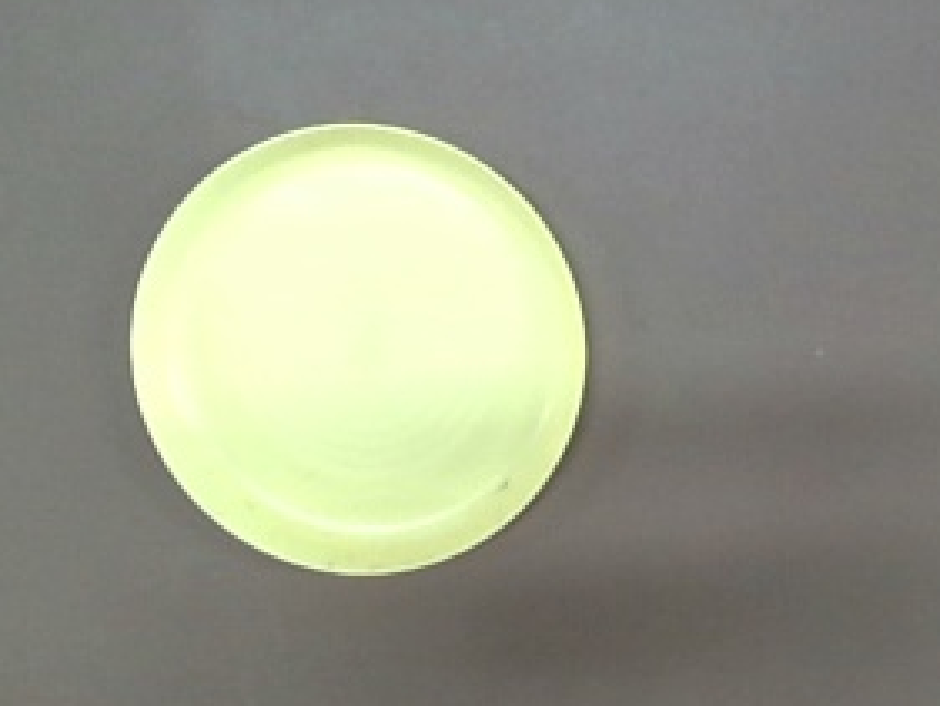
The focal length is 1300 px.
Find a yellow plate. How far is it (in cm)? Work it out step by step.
Location: (356, 316)
Opposite edges: (132, 349), (583, 349)
Size in pixels = 583 - 132 = 451 px
Real size ≈ 18.6 cm
Depth = focal length × real size / size in pixels = 1300 × 18.6 / 451 = 53.6 cm
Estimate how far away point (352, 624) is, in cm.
56.1
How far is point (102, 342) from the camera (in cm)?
54.4
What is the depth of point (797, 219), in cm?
53.3
